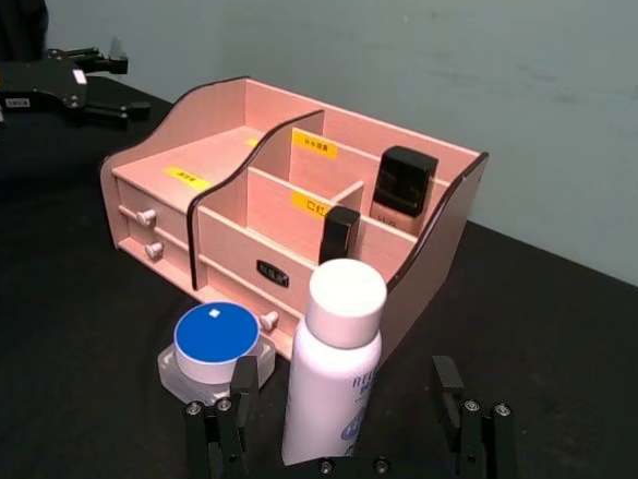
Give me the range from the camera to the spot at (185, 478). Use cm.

about 25.4 cm

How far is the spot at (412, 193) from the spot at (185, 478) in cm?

about 23.5 cm

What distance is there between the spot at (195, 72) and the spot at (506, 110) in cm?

about 50.3 cm

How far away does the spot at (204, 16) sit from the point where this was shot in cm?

about 65.8 cm

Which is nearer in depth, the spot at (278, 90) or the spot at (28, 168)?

the spot at (278, 90)

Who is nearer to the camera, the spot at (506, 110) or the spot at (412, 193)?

the spot at (412, 193)

